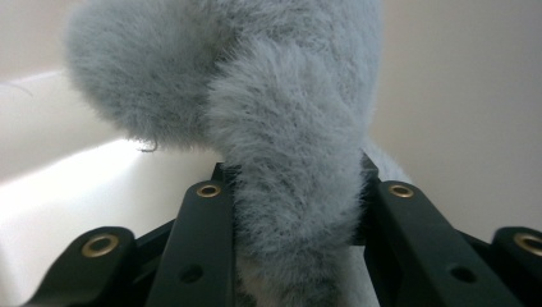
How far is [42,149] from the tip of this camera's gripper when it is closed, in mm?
145

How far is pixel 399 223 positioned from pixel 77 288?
6.5 cm

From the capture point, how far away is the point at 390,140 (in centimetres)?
23.5

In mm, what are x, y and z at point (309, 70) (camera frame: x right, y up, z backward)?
(11, 23, -76)

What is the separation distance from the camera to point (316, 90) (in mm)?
76

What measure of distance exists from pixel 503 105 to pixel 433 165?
0.442 ft

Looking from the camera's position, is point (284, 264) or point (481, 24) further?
point (481, 24)

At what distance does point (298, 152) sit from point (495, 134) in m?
0.299

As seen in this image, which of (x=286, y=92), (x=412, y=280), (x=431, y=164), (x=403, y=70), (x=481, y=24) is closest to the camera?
(x=412, y=280)

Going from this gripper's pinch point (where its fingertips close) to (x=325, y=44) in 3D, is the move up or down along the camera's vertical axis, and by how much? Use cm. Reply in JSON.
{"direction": "up", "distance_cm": 3.3}

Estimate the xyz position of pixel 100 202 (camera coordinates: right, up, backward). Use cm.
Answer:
(-9.7, -2.8, -15.7)

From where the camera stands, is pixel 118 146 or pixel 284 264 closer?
pixel 284 264

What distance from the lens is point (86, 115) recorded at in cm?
16.8

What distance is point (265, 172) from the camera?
7.6 centimetres

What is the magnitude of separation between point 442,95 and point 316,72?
0.831ft

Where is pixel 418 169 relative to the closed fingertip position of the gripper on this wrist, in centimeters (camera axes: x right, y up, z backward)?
(11.5, -1.1, -12.3)

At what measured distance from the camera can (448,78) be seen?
0.282m

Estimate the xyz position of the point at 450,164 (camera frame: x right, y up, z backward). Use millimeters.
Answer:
(161, -10, -248)

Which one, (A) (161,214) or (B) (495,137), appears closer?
(A) (161,214)

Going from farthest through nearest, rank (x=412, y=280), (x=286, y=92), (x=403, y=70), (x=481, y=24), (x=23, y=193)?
(x=481, y=24)
(x=403, y=70)
(x=23, y=193)
(x=286, y=92)
(x=412, y=280)

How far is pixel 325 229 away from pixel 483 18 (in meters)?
0.402

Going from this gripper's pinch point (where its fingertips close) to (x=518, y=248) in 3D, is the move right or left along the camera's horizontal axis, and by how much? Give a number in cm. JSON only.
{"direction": "right", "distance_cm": 4.2}

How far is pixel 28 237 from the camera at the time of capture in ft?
0.463

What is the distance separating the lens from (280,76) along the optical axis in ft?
0.248

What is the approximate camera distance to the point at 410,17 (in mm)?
293

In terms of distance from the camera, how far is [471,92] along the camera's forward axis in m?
0.286

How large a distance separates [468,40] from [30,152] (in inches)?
16.21
